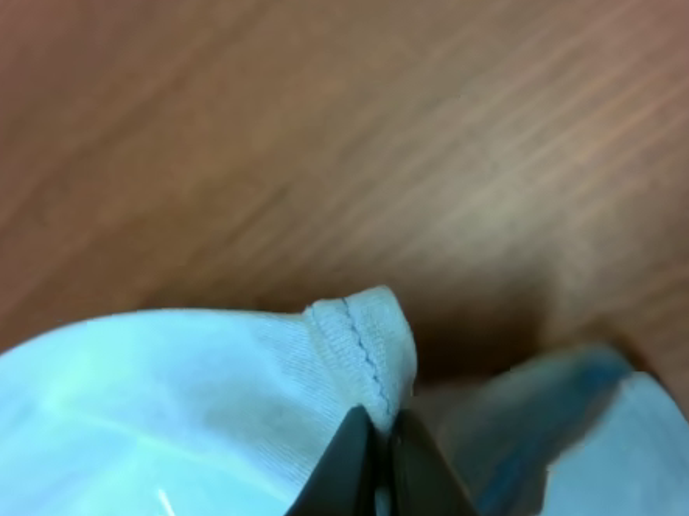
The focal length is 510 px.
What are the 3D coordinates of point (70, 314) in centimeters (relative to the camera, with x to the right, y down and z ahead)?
(-16.6, 3.5, 32.0)

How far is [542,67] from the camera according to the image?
0.20 m

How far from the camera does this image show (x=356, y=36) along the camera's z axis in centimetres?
23.2

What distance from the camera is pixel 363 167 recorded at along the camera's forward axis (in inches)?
9.21

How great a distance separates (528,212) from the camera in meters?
0.20

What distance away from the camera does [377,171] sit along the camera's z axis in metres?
0.23

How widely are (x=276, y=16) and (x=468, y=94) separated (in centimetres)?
10.7

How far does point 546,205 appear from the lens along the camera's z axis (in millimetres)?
200

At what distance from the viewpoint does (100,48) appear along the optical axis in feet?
0.99

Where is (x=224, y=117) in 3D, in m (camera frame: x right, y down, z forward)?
(-0.061, -0.073, 0.265)

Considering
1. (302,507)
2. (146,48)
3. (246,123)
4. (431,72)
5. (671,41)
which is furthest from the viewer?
(146,48)

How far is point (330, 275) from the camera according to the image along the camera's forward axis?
244mm

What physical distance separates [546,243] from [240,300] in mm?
154

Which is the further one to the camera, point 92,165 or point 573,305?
point 92,165

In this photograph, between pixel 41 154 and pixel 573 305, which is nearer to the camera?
pixel 573 305

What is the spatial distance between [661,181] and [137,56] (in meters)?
0.27

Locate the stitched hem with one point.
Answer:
[353,339]

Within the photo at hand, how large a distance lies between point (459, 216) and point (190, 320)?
0.12 meters
